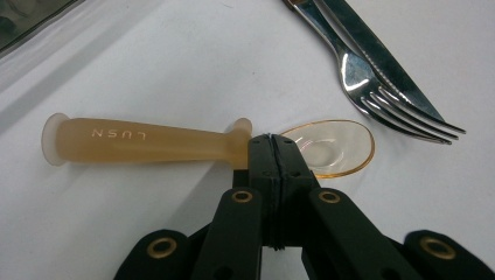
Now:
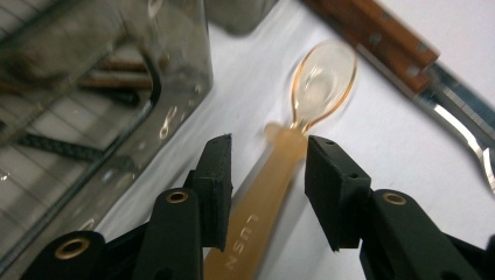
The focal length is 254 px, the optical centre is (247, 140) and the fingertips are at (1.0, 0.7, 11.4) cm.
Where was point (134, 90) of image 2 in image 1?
out of view
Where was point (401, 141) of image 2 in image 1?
[273, 42]
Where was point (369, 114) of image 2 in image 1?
[250, 18]
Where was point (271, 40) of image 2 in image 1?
out of view
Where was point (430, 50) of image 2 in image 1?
out of view
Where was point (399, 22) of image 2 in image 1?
out of view
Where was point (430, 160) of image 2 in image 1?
[295, 59]
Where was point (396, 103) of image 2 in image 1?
[278, 11]
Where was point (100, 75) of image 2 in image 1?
out of view
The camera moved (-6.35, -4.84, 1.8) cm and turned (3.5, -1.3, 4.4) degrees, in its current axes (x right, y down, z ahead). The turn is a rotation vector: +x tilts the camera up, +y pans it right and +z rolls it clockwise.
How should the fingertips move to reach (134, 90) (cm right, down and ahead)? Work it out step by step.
Match in image 1: out of view, so can't triangulate
Estimated depth ≈ 12.1 cm
Right of the camera = (x - centre x) × depth / focal length = (134 - 247) × 12.1 / 254 = -5.4 cm
Down from the camera = (y - centre y) × depth / focal length = (90 - 140) × 12.1 / 254 = -2.4 cm
From the fingertips = (right, down, depth) - fingertips = (-5.4, -2.4, 12.1) - (1.0, 0.7, 11.4) = (-6.4, -3.1, 0.7) cm
Between the fingers? no
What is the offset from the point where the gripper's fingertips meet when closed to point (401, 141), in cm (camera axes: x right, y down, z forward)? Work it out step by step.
Match in image 1: (273, 42)
Lens distortion: small
Corrected for the turn = (273, 42) rotated by (-3.5, 1.3, -4.4) degrees = (271, 57)
Shift in x = 271 - 401 = -130 px
Pixels from centre = 271 - 247 = 24 px
Depth = (focal length × move right - pixels from centre × move ahead) / shift = (254 × (-6.35) - 24 × 1.8) / (-130) = (-1612.9 - 43.2) / (-130) = -1656.1 / (-130) = 12.7 cm
Right of the camera = (x - centre x) × depth / focal length = (401 - 247) × 12.7 / 254 = 7.7 cm
Down from the camera = (y - centre y) × depth / focal length = (141 - 140) × 12.7 / 254 = 0.0 cm
From the fingertips = (right, down, depth) - fingertips = (7.7, 0.0, 12.7) - (1.0, 0.7, 11.4) = (6.7, -0.7, 1.3) cm
Between the fingers? no
